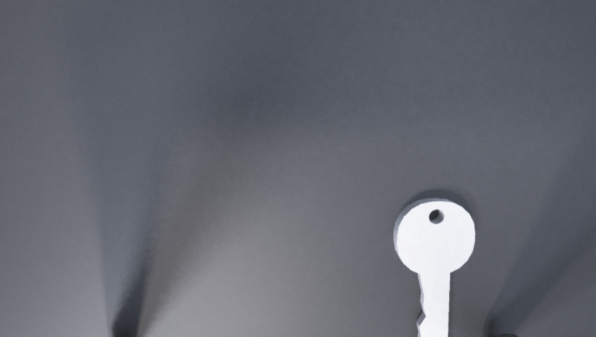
Guess how far the key at pixel [433, 255] is from the lens. Use centimetres. Round it.
=> 9 centimetres
Does point [440, 226] sit beyond the 10 centimetres mark from the camera?
=> no
From the camera, how far is point [284, 55] (centimetres)? Round it.
=> 8 centimetres
What's the depth of point [551, 119] in this frame (centimetres)? Round it.
=> 9 centimetres
What's the depth to point [396, 288] (centimetres)? Round it.
=> 9 centimetres
